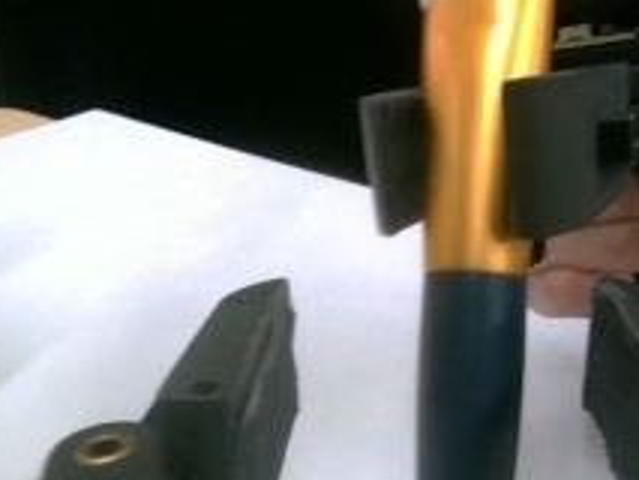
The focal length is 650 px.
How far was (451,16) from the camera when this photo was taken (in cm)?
10.2

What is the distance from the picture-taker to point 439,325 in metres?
0.101

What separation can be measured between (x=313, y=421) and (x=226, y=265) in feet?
0.447

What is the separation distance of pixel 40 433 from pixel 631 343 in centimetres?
22.9

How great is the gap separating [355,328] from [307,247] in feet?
0.300

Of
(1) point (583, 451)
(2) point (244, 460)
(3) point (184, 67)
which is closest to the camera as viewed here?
(2) point (244, 460)

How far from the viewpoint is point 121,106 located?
3.757 ft

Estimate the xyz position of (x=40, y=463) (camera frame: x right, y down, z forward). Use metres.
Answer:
(-0.099, 0.080, 0.235)

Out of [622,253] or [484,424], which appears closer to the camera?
[484,424]

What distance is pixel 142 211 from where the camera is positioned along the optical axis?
0.428 m

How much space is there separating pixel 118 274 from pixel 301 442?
0.152 metres

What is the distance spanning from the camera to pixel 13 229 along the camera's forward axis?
38.5 cm

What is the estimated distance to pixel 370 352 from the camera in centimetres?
32.7

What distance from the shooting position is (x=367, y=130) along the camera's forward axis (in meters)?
0.103

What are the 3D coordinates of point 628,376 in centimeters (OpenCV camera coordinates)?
(4.2, 1.8, 8.3)

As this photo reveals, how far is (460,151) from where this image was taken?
9.8cm

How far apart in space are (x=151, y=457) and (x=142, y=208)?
383 millimetres

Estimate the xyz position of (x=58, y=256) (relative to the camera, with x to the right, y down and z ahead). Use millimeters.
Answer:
(-140, 10, 365)

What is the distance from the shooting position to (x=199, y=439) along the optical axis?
0.070 m

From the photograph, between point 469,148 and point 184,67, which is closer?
point 469,148

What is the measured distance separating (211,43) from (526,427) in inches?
32.60

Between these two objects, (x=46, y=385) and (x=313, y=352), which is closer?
(x=46, y=385)

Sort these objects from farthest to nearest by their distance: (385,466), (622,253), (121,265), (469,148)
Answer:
(121,265), (385,466), (622,253), (469,148)
